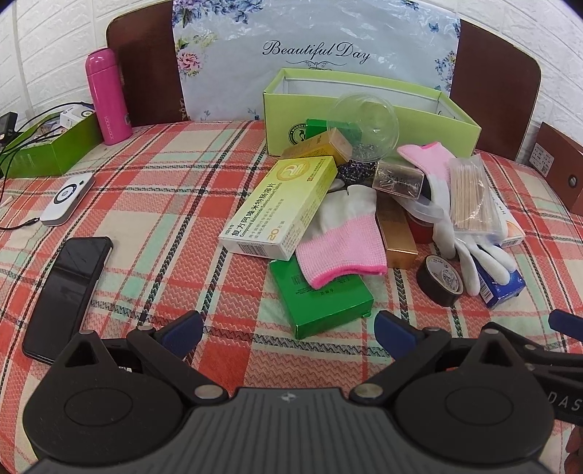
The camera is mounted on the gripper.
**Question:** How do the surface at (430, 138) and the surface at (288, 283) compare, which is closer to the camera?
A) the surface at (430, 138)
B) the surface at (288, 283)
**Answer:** B

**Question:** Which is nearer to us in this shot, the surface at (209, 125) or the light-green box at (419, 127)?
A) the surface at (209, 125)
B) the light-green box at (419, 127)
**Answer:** B

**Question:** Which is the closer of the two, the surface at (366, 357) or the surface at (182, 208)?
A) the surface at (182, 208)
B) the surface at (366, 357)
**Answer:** B

